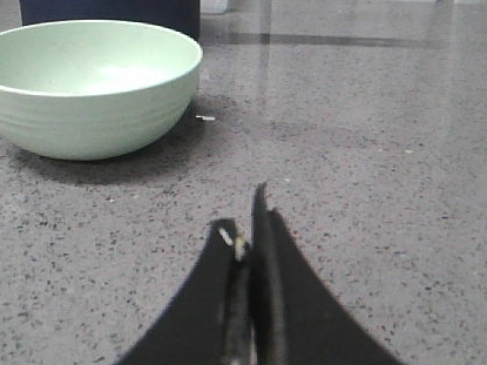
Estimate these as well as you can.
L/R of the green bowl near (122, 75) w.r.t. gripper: left
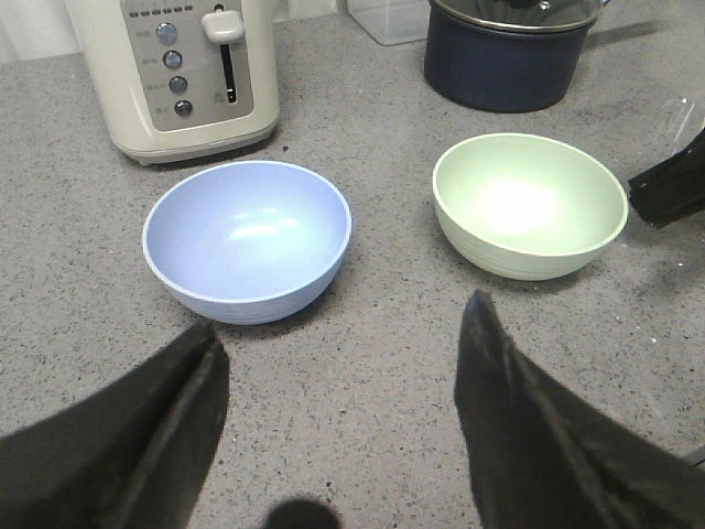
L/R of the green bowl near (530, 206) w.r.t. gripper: right
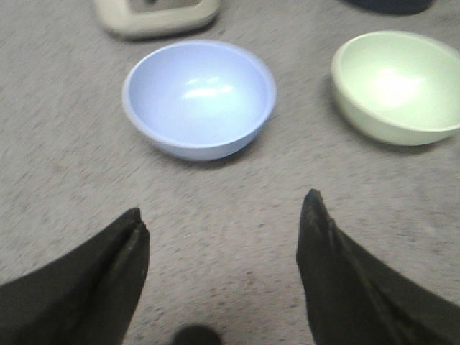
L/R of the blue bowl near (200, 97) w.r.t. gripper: left
